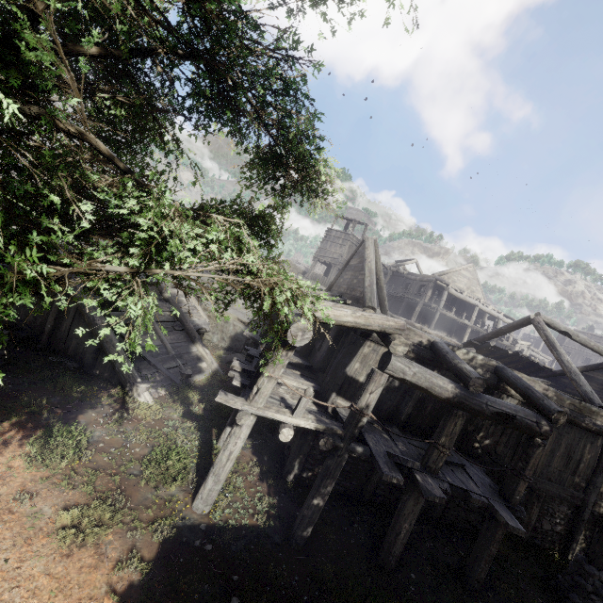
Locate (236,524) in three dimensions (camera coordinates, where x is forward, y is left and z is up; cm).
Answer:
(710, 154, -525)

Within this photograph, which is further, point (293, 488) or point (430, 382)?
point (293, 488)

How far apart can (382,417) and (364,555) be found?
3.46m

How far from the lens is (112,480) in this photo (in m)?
7.05

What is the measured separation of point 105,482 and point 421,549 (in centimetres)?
844

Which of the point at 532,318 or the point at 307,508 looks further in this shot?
the point at 532,318

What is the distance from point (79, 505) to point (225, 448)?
9.92 ft

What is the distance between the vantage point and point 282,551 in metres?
6.83

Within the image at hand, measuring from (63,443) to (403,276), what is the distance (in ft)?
113

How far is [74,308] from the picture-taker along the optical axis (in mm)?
11664

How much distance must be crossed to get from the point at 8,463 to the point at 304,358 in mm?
9477

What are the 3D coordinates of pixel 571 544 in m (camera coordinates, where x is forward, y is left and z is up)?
(10.14, -9.08, -8.16)

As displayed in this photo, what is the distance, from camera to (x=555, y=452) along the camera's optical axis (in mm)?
10109

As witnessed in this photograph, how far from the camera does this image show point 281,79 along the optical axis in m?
4.15

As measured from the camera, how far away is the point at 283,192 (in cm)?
732

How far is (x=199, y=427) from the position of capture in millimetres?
10188

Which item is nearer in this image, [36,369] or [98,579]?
[98,579]

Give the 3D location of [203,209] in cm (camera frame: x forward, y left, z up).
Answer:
(557, 182, 170)

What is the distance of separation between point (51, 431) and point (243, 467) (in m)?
5.17

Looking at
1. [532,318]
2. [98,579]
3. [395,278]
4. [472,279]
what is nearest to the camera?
[98,579]

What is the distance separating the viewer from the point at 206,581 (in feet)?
18.5

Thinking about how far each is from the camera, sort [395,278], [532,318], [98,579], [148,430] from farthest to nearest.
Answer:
[395,278] > [532,318] > [148,430] > [98,579]

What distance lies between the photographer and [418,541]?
8680 millimetres
